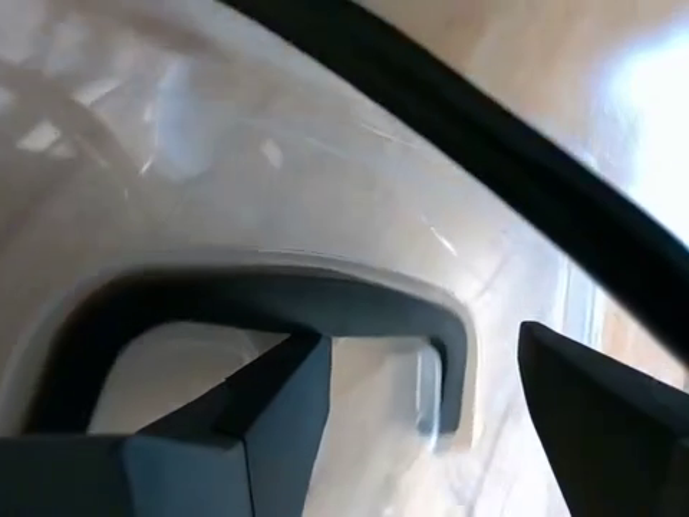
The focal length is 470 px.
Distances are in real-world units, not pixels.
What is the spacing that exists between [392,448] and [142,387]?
73mm

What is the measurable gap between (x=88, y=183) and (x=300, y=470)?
0.07m

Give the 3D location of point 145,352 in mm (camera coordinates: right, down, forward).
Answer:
(-41, 20, 100)

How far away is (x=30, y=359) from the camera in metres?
0.09

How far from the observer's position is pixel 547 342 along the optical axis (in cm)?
8.8

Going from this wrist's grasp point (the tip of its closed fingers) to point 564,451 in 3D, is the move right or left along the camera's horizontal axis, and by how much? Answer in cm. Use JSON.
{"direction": "right", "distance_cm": 2.1}

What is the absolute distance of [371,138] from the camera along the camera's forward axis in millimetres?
131

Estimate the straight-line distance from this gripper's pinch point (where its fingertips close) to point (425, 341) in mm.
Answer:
37

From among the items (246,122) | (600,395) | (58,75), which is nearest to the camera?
(600,395)

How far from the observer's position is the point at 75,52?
0.09 meters

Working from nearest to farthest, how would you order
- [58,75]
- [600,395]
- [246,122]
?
[600,395]
[58,75]
[246,122]

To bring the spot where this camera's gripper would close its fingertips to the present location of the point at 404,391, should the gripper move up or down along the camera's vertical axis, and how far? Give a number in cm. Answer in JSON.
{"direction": "down", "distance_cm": 2.1}

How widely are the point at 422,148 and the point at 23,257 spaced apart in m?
0.10

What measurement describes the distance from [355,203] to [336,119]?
0.074 ft

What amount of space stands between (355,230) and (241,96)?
0.145ft

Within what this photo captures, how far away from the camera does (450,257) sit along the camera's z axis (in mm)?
150

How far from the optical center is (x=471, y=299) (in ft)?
0.51

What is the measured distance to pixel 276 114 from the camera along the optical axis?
11.4 centimetres

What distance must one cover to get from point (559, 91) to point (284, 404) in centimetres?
17.6

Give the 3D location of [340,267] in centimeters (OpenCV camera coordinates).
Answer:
(-0.1, 0.3, 12.7)

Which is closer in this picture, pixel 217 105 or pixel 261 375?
pixel 261 375

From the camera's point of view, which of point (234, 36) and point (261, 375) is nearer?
point (261, 375)

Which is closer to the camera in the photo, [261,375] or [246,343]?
[261,375]

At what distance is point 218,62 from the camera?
0.11 m

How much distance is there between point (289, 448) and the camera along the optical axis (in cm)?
7.7

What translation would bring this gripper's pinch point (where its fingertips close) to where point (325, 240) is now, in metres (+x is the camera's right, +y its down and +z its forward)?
(-0.024, -0.024, 0.016)

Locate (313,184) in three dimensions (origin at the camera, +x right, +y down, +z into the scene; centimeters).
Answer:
(-0.8, -1.9, 12.1)
